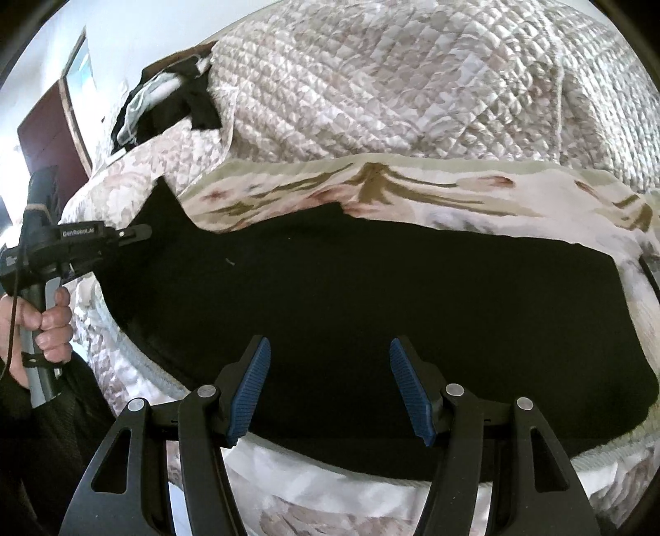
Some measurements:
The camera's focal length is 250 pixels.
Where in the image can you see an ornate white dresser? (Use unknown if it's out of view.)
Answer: unknown
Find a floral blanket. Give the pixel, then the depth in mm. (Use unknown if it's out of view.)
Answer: column 413, row 194, 314mm
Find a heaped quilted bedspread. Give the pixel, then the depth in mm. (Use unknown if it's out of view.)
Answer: column 413, row 83, 369mm
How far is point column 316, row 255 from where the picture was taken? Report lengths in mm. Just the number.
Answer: 232
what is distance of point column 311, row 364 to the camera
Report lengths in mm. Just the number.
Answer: 156
